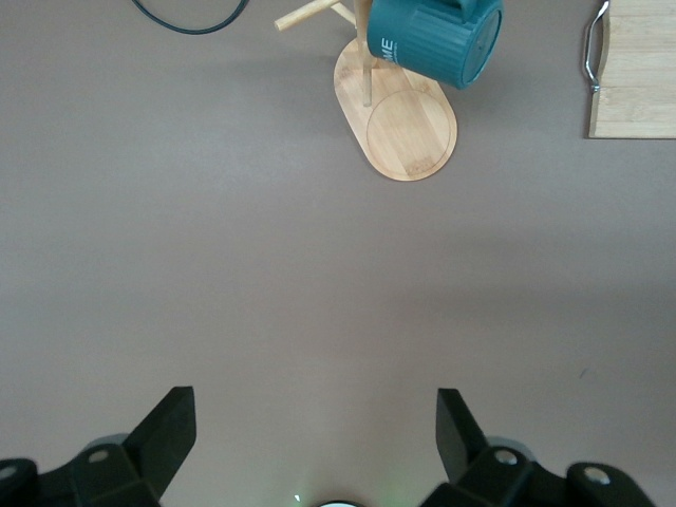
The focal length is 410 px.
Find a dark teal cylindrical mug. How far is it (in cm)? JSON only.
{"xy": [434, 40], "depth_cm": 34.8}
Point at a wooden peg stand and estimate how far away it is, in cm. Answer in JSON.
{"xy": [397, 116], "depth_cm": 58.5}
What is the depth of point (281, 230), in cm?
63.4
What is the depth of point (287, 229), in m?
0.633
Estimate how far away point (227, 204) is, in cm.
63.2
